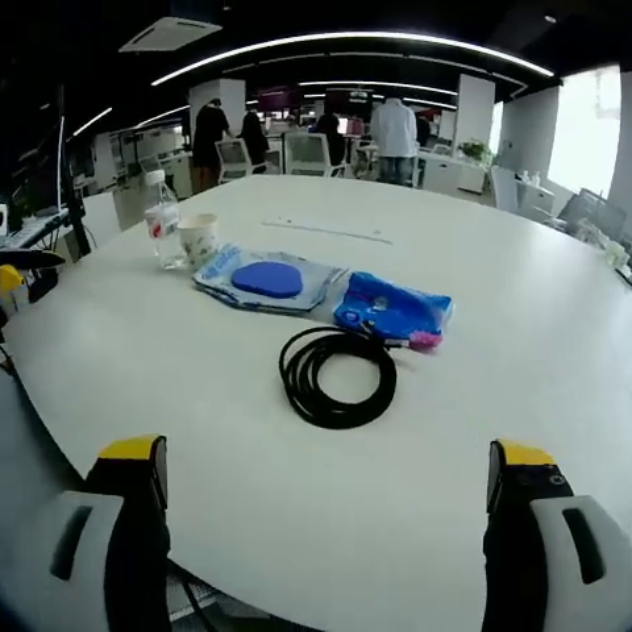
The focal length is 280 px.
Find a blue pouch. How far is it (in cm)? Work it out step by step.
Position in the image: (398, 312)
Opposite edges: (343, 296), (445, 326)
Apparent size = sqrt((445 - 343)^2 + (326 - 296)^2) = 106 px
True size: about 12.8 cm
Depth = focal length * true size / apparent size = 280 * 12.8 / 106 = 33.8 cm
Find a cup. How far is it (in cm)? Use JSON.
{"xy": [199, 229], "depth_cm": 38.1}
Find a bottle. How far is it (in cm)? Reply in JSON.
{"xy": [161, 203], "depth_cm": 37.0}
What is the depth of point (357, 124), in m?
2.75
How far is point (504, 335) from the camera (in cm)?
31.5
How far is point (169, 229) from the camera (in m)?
0.40
